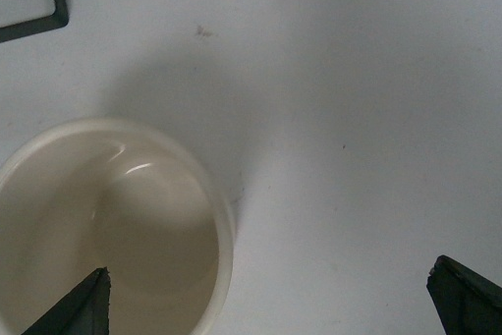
(1) Compute the distance along the gripper's forward axis from the finger tips to the cup at <97, 193>.
Solution: 11.0 centimetres
(2) Gripper needs to go left or right to reach the cup at <97, 193>?
Solution: left
